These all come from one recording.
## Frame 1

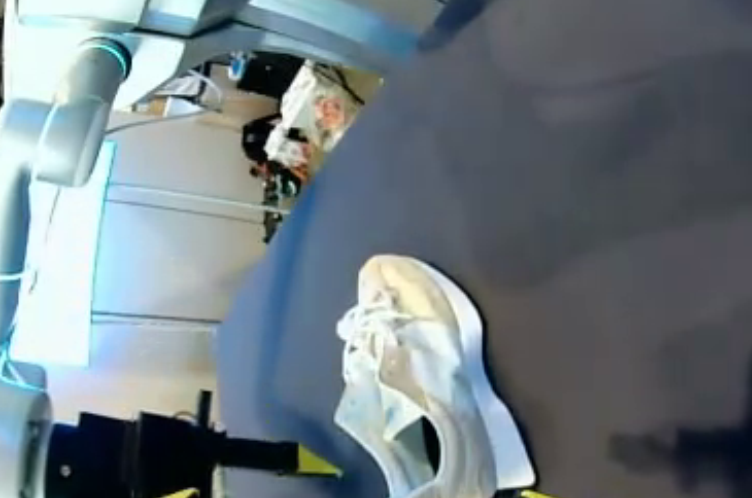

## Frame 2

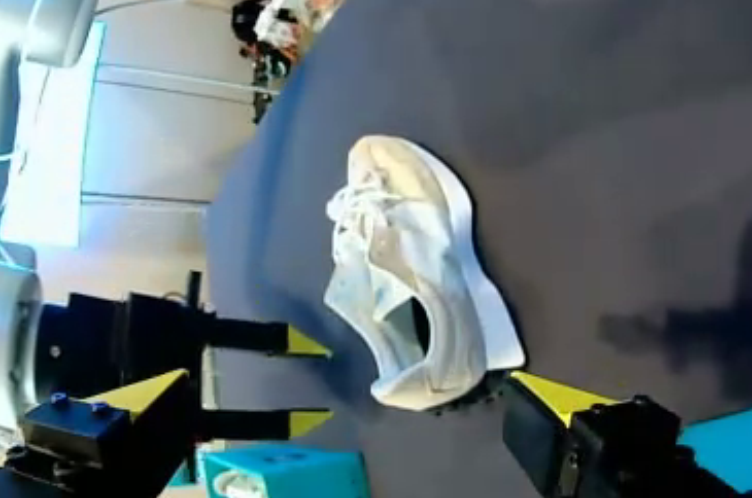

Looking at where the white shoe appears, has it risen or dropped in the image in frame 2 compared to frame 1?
risen
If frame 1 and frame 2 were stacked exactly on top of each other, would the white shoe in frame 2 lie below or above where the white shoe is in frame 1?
above
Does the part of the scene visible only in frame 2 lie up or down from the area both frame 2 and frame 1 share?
down
